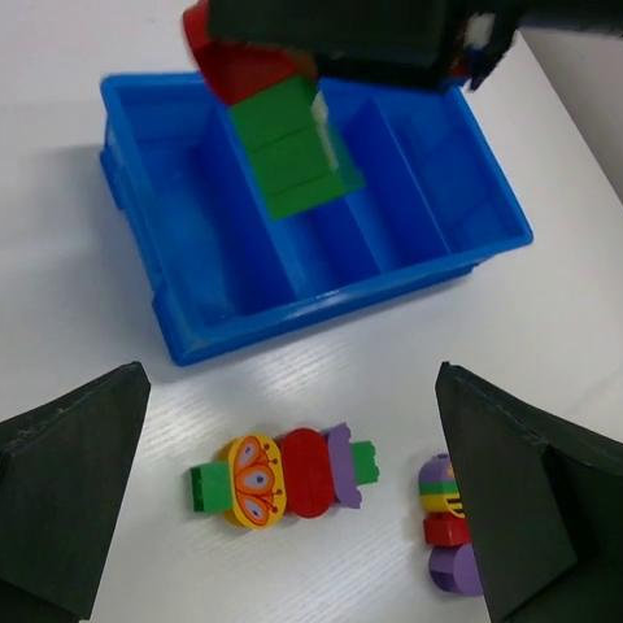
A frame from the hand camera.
- In a Cartesian frame with y pointing up over the image, would subtracting the y of the red lego at [236, 70] from the y of the green lego brick at [210, 476] give a positive or negative number?
- negative
- First claim: the green lego brick at [210, 476] is nearer the camera than the red lego at [236, 70]. Second claim: the red lego at [236, 70] is nearer the camera than the green lego brick at [210, 476]. Which is true, the first claim or the second claim?
- the second claim
- Suppose you skip the green lego brick at [210, 476] except when it is nearer the camera than the red lego at [236, 70]. Do you skip the green lego brick at [210, 476]?
- yes
- After a quarter turn clockwise of the image, which of the green lego brick at [210, 476] or the red lego at [236, 70] lies closer to the right edge?
- the red lego
- Which way should the green lego brick at [210, 476] slide to reach the nearer side edge of the photo, left or right?
- left
